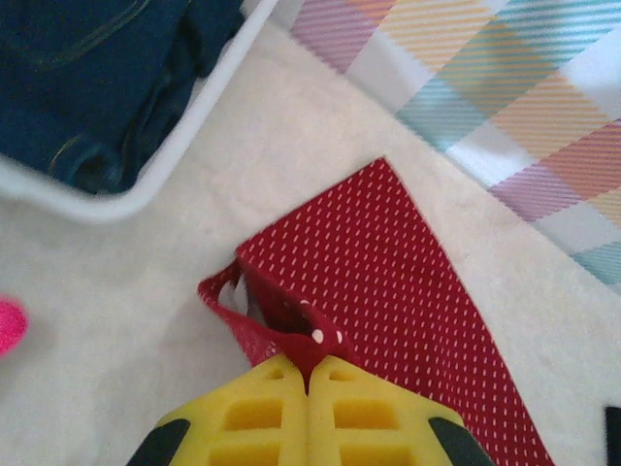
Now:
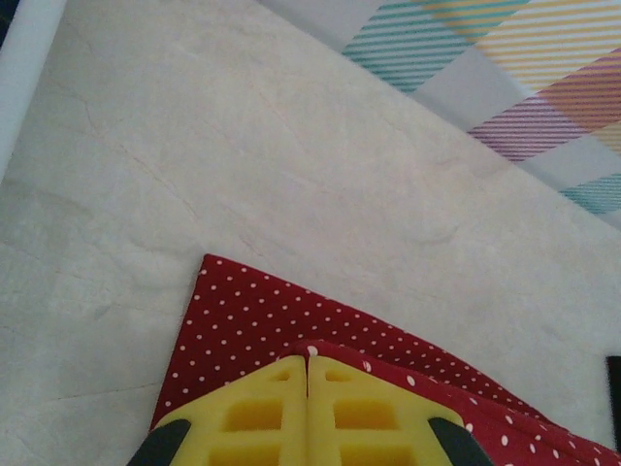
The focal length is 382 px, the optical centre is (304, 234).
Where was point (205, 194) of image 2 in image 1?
[285, 181]
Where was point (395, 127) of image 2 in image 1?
[426, 172]
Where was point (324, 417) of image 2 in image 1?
on the gripper
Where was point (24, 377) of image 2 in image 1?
[159, 255]
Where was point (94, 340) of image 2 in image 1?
[201, 247]
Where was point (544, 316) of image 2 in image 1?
[542, 349]
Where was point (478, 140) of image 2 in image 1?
[496, 198]
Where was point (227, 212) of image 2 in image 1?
[298, 196]
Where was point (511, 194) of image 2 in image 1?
[520, 244]
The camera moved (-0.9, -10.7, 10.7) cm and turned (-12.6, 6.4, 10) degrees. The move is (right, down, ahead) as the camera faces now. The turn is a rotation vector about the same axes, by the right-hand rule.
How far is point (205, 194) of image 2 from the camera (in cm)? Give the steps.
In image 1: (285, 181)
Lens distortion: small
Corrected for the turn = (285, 181) rotated by (12.6, -6.4, -10) degrees = (222, 99)
Disparity in y = 99 - 194 = -95 px
Pixels from centre = 99 - 234 = -135 px
Depth = (focal length * move down - pixels from centre * move ahead) / disparity = (382 * (-10.7) - (-135) * 10.7) / (-95) = (-4087.4 - (-1444.5)) / (-95) = -2642.9 / (-95) = 27.8 cm
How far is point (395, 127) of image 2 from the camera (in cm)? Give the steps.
In image 1: (426, 172)
Lens distortion: small
Corrected for the turn = (426, 172) rotated by (12.6, -6.4, -10) degrees = (367, 67)
Disparity in y = 67 - 127 = -60 px
Pixels from centre = 67 - 234 = -167 px
Depth = (focal length * move down - pixels from centre * move ahead) / disparity = (382 * (-10.7) - (-167) * 10.7) / (-60) = (-4087.4 - (-1786.9)) / (-60) = -2300.5 / (-60) = 38.3 cm
